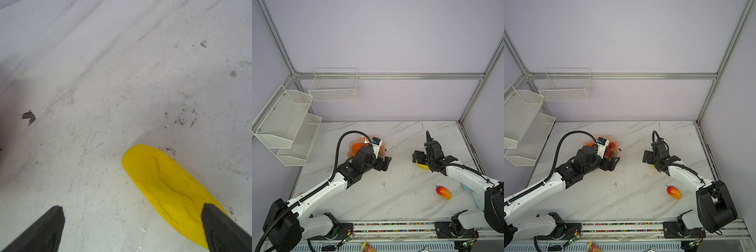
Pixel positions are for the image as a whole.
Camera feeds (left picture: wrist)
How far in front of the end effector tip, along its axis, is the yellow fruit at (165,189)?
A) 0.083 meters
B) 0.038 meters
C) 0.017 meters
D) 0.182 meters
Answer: B) 0.038 meters
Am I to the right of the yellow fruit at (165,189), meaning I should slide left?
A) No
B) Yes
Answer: A) No
